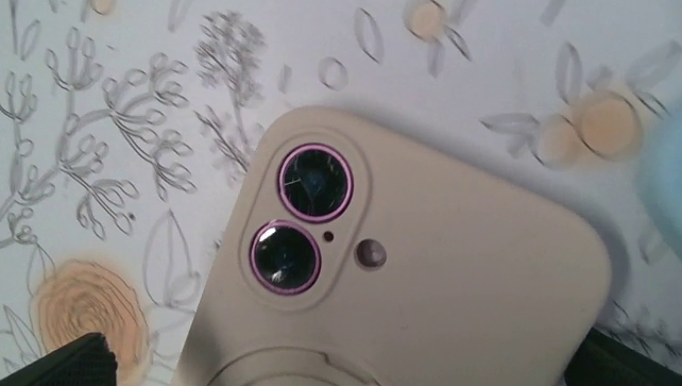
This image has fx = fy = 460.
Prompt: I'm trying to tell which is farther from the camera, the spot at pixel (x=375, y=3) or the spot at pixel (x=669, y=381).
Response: spot at pixel (x=375, y=3)

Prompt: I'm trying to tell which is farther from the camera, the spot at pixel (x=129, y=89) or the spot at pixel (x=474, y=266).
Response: spot at pixel (x=129, y=89)

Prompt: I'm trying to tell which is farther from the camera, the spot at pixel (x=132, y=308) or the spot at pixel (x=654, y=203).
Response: spot at pixel (x=132, y=308)

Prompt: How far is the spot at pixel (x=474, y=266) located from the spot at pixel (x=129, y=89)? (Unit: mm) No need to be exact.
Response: 94

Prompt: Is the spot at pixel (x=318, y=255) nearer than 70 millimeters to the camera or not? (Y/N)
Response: N.

